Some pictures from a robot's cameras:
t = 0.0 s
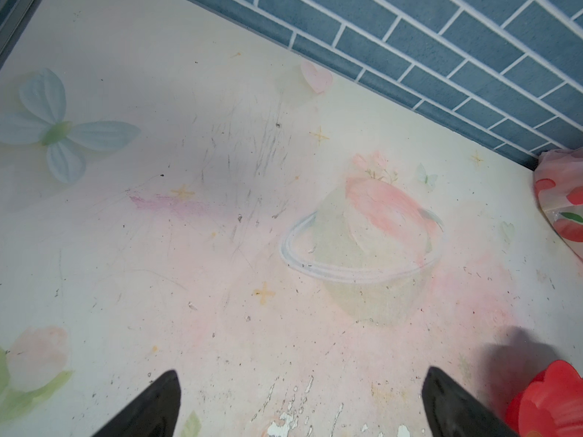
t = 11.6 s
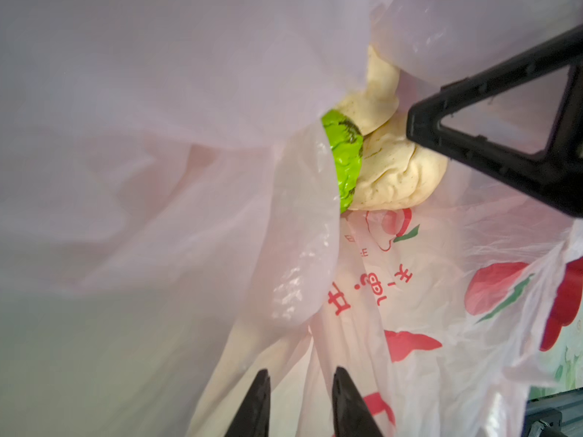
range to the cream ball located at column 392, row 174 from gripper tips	13.3 cm
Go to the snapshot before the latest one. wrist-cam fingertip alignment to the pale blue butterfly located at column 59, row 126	23.8 cm to the left / 6.9 cm up
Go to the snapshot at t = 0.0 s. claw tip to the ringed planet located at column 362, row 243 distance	26.3 cm
